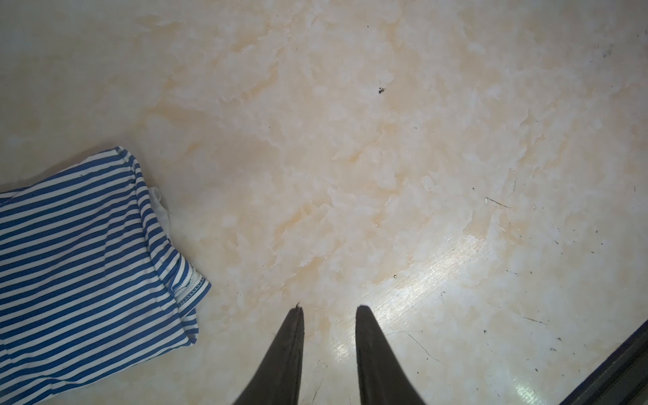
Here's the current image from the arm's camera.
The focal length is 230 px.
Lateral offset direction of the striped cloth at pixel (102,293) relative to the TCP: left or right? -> left
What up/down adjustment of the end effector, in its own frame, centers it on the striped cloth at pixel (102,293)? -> down 3.2 inches
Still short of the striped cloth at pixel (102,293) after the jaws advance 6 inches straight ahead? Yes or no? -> no
